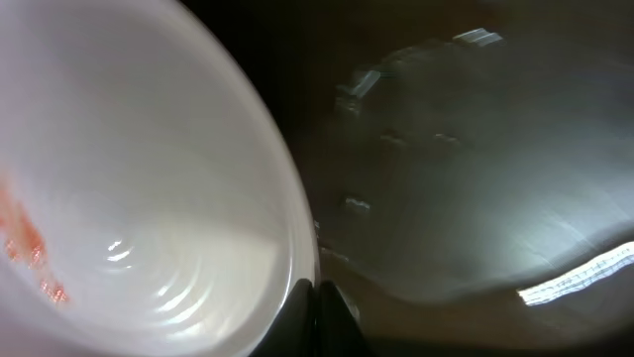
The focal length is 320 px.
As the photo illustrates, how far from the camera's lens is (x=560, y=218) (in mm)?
100

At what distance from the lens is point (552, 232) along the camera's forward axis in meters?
0.103

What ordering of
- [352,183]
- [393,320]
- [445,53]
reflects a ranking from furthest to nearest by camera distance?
[393,320], [352,183], [445,53]

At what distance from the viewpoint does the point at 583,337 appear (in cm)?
11.6

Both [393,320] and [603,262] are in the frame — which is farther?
[393,320]

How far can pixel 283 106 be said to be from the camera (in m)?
0.106

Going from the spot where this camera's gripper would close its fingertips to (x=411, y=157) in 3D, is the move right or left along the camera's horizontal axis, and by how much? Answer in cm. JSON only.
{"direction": "right", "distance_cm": 3.2}

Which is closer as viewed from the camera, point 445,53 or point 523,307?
point 445,53

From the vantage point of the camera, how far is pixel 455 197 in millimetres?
105

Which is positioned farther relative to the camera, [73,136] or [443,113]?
[73,136]

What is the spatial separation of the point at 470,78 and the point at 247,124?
70 millimetres

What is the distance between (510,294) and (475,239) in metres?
0.027

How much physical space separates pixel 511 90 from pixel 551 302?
78mm

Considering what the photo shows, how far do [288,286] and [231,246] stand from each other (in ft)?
0.087

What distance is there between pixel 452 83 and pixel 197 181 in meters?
0.091

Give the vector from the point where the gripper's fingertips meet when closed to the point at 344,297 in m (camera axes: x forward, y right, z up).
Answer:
(0.039, 0.013, -0.015)

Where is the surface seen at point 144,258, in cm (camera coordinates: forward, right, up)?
(13.0, -6.9, -3.3)

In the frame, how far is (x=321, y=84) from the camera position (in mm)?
101

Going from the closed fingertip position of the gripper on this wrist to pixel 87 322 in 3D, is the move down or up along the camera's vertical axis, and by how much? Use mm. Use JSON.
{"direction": "down", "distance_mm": 30}

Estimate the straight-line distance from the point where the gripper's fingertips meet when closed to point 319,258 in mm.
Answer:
33

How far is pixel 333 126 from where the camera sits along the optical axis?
105mm

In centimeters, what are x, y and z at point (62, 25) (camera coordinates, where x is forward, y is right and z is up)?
(10.7, -8.4, 5.1)

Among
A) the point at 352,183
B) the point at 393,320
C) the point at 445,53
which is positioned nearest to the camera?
the point at 445,53

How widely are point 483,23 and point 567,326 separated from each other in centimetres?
11.0

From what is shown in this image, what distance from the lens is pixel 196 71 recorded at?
10.5 cm

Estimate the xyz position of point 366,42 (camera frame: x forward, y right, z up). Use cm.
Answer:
(9.3, 1.5, 3.9)

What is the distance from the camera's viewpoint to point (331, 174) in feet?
0.369
